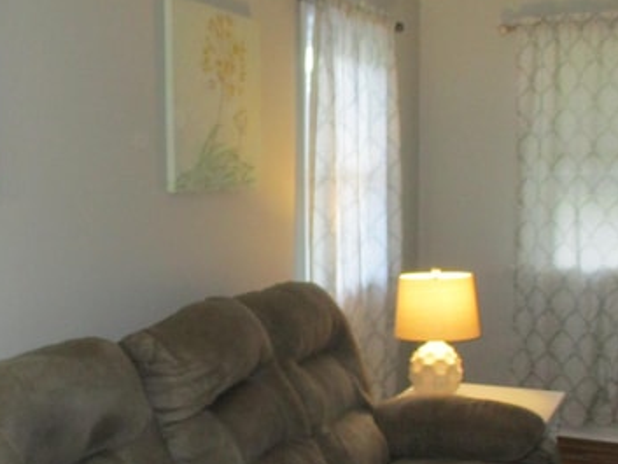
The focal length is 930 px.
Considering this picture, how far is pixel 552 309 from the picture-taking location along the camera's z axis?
5.02 metres

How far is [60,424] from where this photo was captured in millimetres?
1835

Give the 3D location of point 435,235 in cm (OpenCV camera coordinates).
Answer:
(71, 2, 535)

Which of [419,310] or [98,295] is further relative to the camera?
[419,310]

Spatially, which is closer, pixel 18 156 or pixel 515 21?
pixel 18 156

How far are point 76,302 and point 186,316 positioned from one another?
12.0 inches

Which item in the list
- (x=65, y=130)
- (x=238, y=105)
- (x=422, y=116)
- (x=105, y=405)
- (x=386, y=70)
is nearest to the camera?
(x=105, y=405)

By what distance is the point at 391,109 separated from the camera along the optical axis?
14.8 feet

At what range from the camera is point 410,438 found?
3.16 m

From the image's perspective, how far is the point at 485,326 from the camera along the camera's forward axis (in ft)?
17.3

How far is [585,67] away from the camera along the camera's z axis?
4905 mm

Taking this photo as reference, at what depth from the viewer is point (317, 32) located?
3724 millimetres

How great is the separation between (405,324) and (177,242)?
1.07m

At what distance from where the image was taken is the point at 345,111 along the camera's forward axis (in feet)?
13.1

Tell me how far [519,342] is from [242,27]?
2.64 metres

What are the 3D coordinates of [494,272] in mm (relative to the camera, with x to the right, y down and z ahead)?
(1015, 226, 5226)

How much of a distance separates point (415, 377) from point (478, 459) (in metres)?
0.54

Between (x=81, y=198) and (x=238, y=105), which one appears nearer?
(x=81, y=198)

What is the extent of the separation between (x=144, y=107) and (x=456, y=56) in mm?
2815

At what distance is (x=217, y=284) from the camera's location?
10.4 feet

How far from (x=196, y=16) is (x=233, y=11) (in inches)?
11.8

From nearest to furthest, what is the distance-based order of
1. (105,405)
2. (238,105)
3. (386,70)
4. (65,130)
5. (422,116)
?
(105,405)
(65,130)
(238,105)
(386,70)
(422,116)

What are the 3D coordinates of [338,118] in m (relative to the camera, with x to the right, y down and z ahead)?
(0.12, -0.47, 3.93)
